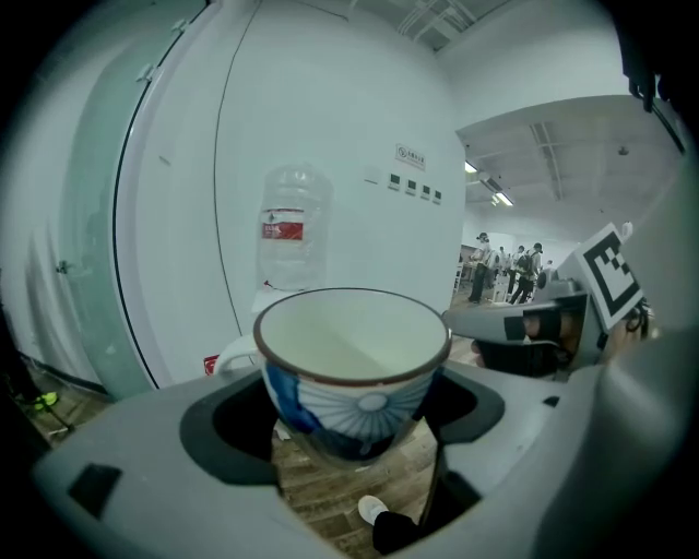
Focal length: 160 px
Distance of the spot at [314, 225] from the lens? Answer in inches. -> Approx. 20.8 inches.
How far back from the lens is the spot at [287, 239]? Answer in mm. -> Approx. 501 millimetres.
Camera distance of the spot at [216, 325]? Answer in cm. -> Approx. 64.0 centimetres.
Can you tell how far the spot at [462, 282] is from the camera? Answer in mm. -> Approx. 4255 millimetres.
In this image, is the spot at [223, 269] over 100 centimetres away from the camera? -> No.
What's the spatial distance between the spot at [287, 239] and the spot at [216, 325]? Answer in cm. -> Approx. 57.2 centimetres.
